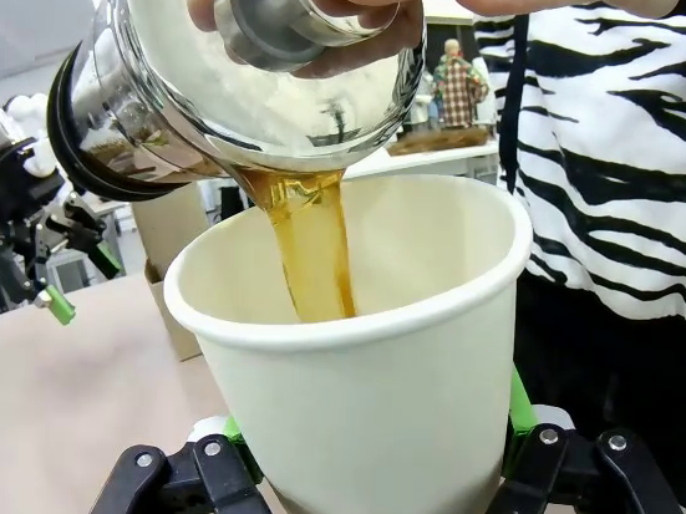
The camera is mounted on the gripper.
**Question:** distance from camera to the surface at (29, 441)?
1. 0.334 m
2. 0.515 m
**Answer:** 1

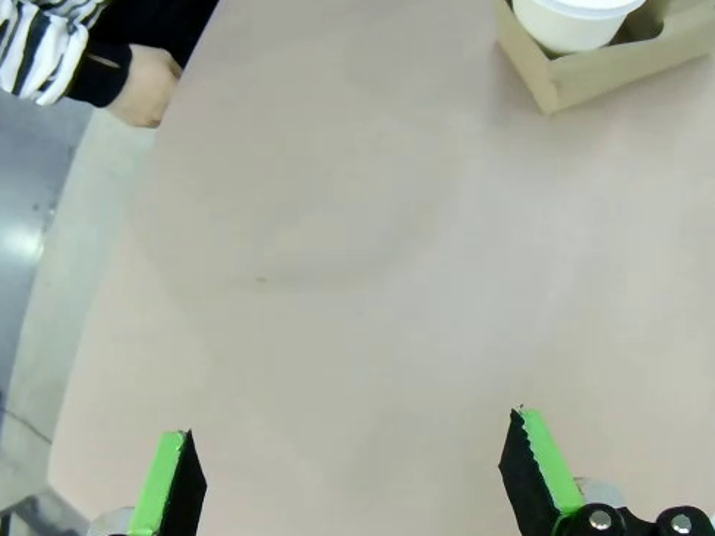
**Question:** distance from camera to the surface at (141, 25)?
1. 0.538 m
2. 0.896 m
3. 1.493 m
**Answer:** 1

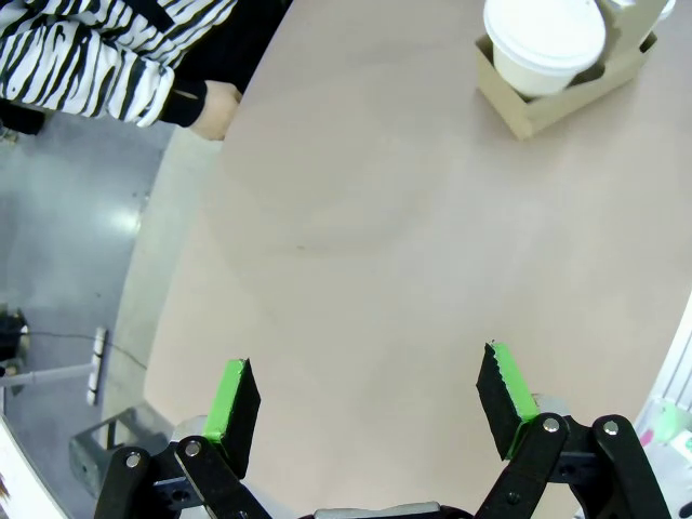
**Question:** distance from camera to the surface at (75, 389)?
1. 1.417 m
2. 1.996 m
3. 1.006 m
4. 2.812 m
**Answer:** 2

